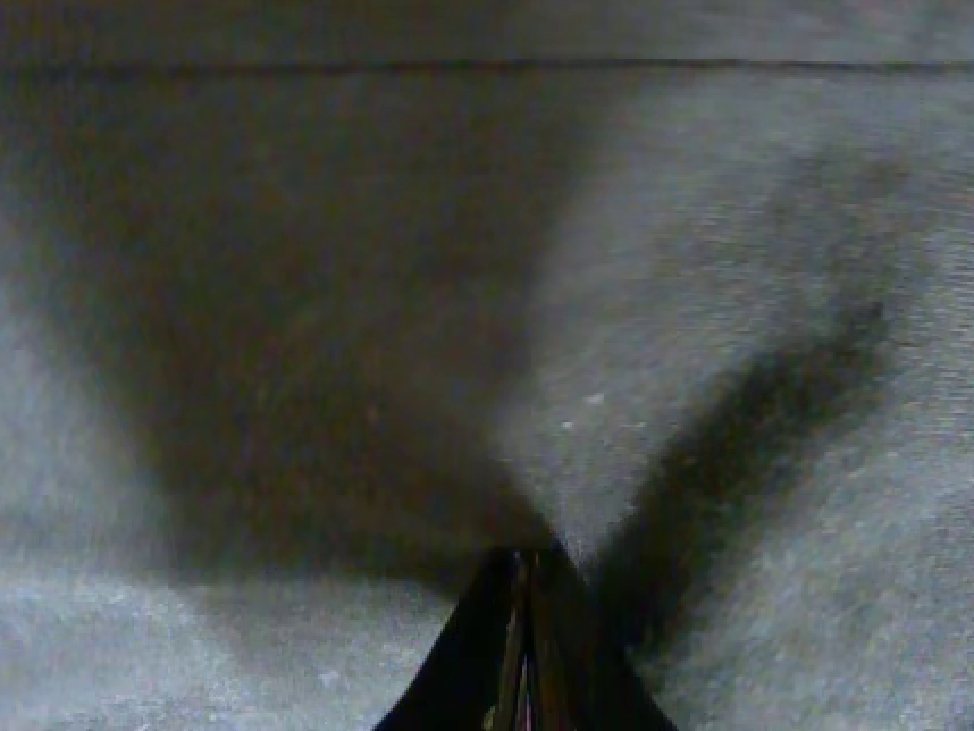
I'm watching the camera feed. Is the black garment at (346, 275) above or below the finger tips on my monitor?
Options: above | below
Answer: above
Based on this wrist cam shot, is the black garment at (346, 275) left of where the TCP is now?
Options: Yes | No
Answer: Yes
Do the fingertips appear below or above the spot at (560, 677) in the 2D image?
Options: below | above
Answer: above
